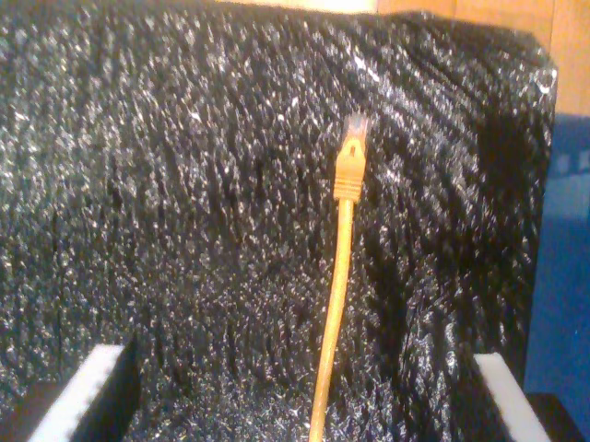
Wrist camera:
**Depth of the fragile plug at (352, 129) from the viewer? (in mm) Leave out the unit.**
245

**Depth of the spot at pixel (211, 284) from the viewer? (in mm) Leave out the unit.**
245

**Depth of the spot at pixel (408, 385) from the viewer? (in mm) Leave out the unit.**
249

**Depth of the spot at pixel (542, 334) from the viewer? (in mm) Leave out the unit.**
255

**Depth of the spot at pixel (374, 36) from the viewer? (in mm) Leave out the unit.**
247

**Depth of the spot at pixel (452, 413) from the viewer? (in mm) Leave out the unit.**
250

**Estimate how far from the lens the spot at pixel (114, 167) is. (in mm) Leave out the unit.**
242

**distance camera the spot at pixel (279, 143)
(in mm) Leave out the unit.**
244

